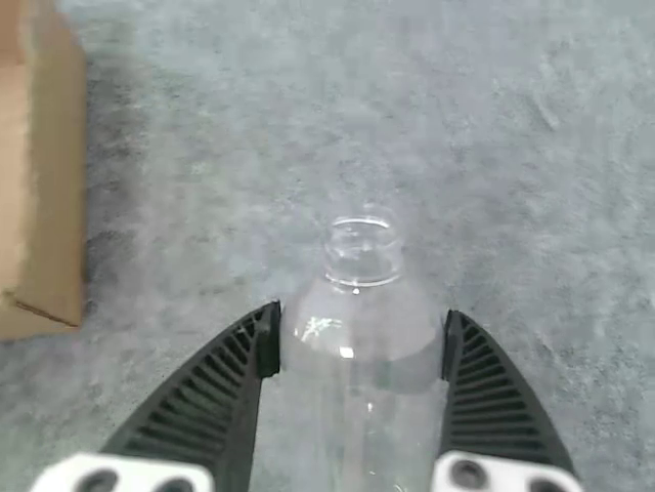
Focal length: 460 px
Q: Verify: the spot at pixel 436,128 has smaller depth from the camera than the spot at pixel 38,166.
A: Nope
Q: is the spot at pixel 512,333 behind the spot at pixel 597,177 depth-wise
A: Nope
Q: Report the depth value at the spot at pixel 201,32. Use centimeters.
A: Approximately 27.0cm
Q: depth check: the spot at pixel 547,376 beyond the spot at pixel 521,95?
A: Nope
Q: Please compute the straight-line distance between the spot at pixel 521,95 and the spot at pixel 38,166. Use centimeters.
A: Approximately 24.0cm
